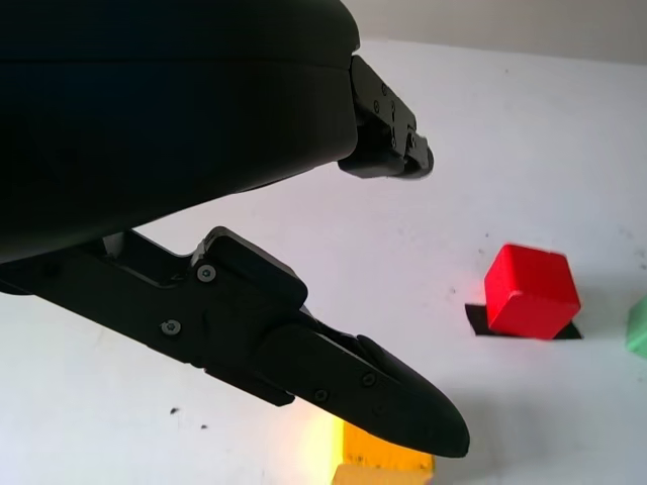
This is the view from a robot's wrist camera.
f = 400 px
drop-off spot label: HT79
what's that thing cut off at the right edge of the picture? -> part of a green block
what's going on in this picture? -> a black robot gripper is reaching over a white surface with a few small colourful blocks on it.
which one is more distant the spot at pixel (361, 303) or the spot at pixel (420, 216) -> The spot at pixel (420, 216)
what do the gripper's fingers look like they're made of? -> they look like black plastic or metal held together with screws.
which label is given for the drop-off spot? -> the drop-off spot's label is HT79.
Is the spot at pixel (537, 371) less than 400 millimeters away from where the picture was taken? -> Yes
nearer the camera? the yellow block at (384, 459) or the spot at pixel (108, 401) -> The yellow block at (384, 459)
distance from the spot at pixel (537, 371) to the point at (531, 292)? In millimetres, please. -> 59 millimeters
